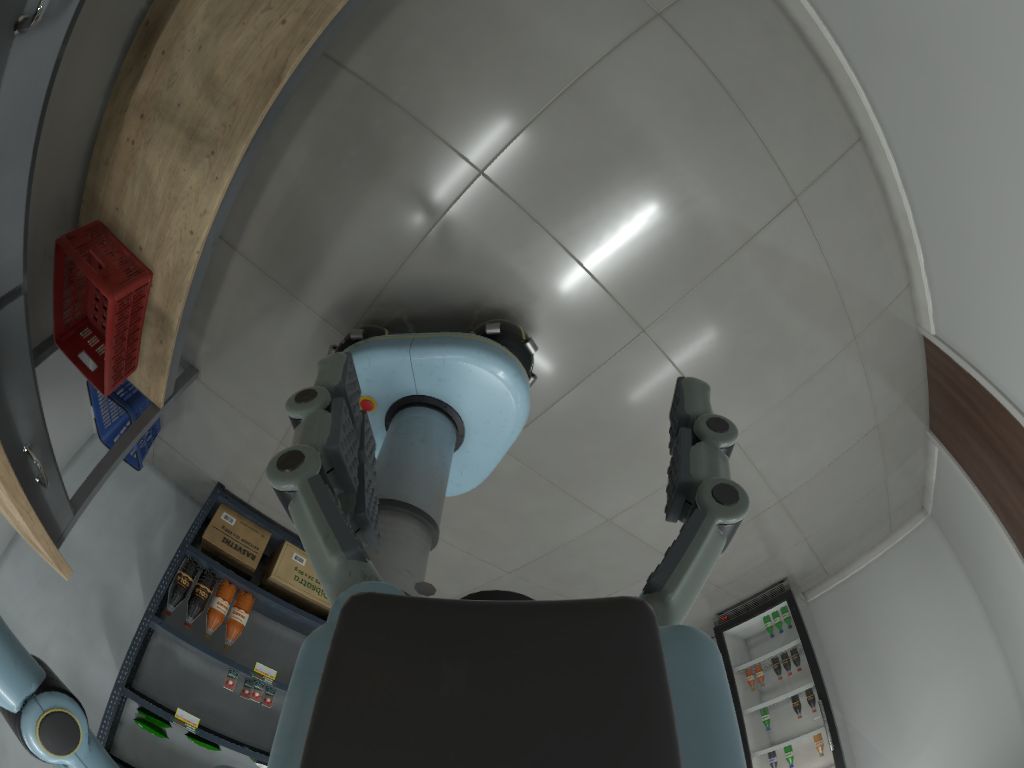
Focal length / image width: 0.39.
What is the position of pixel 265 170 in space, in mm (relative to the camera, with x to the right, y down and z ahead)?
(-656, -568, 803)

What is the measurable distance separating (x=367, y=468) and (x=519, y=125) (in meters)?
0.89

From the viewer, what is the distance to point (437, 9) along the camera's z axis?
602 mm

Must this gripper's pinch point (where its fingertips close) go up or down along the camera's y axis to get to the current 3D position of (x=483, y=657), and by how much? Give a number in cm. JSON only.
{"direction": "down", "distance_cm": 1.8}

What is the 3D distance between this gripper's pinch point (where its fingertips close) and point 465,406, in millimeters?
753

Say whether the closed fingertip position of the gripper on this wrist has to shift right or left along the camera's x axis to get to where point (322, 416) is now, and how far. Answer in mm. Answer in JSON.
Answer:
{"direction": "left", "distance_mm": 54}

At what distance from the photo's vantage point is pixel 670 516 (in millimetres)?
102

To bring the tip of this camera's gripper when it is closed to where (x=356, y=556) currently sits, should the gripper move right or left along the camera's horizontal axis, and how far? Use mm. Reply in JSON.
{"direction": "left", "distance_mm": 31}

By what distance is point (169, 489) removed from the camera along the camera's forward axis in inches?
60.44

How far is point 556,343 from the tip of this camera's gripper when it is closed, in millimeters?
957

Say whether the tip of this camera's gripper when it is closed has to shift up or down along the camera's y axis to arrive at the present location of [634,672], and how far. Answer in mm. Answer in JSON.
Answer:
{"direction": "down", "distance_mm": 18}

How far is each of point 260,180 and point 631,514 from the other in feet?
5.69

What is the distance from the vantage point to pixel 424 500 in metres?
0.68

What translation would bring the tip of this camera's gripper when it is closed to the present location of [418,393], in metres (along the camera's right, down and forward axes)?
(-0.212, 0.016, 0.727)

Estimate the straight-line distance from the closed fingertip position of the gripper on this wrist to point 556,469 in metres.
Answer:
1.26

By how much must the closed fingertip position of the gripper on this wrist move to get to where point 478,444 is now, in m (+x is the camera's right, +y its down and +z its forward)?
(-0.083, 0.141, 0.807)

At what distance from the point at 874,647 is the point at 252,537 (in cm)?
389.6

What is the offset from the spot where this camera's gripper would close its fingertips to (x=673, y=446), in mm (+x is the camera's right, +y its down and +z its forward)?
(53, 15, -20)

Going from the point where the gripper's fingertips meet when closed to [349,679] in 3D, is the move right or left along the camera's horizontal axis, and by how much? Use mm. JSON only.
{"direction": "left", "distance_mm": 16}

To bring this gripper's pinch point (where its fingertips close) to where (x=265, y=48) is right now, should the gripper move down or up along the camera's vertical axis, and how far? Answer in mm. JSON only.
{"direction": "up", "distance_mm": 646}
